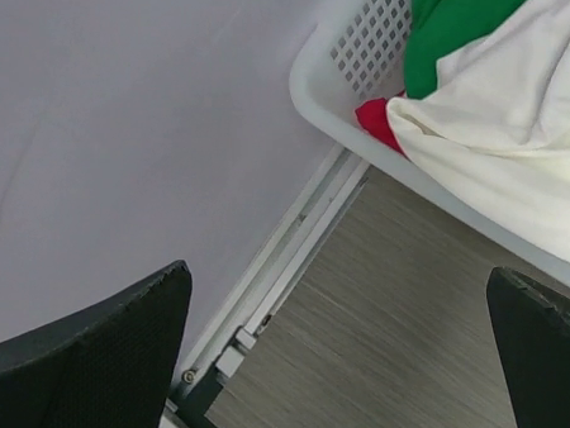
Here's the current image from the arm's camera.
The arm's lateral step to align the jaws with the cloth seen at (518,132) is 10.1 centimetres to the right.
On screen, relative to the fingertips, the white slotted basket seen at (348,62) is higher.
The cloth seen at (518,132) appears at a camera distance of 29.2 centimetres.
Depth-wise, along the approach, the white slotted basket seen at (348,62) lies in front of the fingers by 24.6 centimetres.
